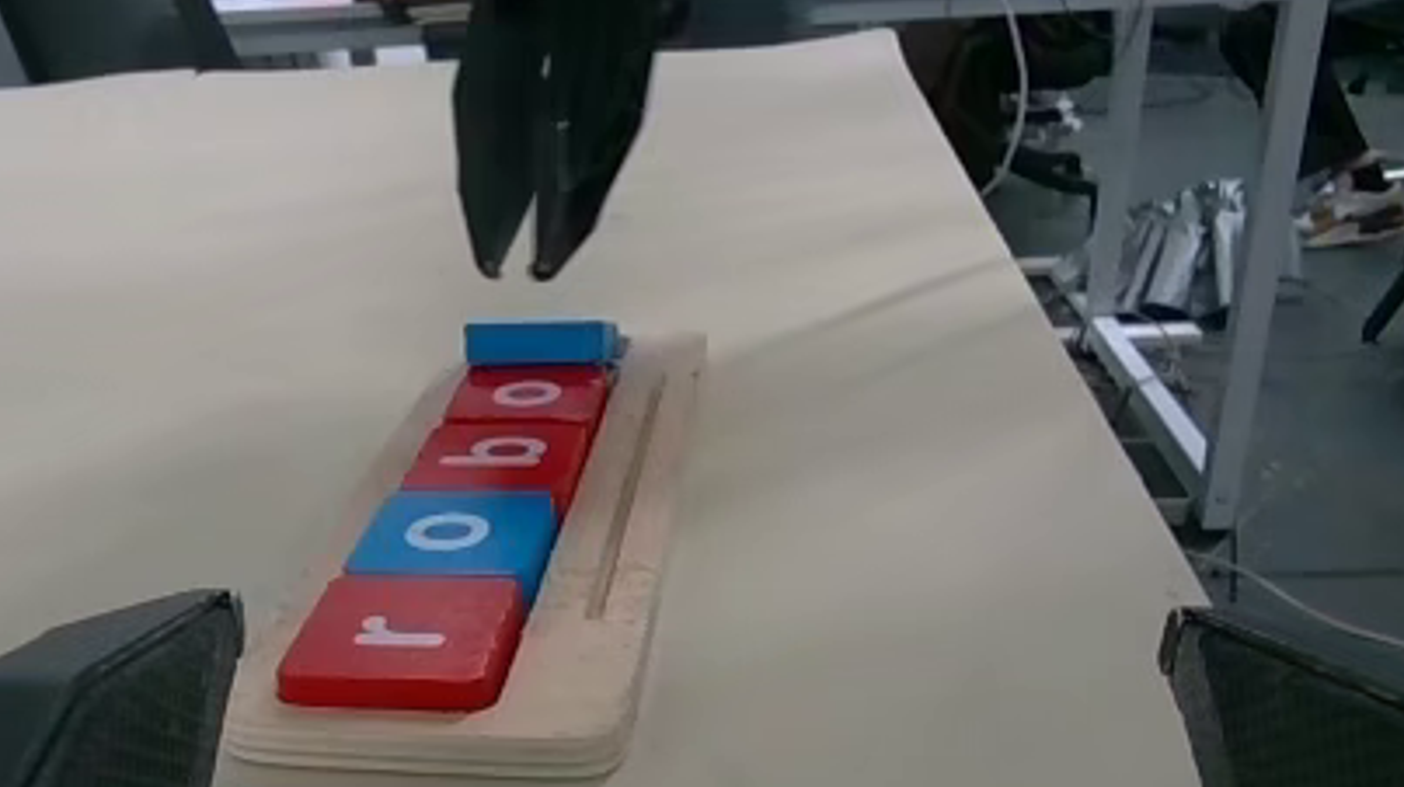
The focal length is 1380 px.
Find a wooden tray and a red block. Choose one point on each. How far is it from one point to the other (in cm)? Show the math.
Wooden tray: pixel (562, 726), depth ≈ 18.1 cm
Red block: pixel (384, 642), depth ≈ 19.4 cm
Difference in the image plane ≈ 2.7 cm
Depth difference = 19.4 - 18.1 = 1.3 cm
Total distance = √(difference in the image plane² + depth difference²) = √(2.7² + 1.3²) = 3.0 cm
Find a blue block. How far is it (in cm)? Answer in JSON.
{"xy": [433, 534], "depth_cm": 22.3}
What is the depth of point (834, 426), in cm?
27.4
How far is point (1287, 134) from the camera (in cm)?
128.3
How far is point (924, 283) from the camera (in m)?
0.347
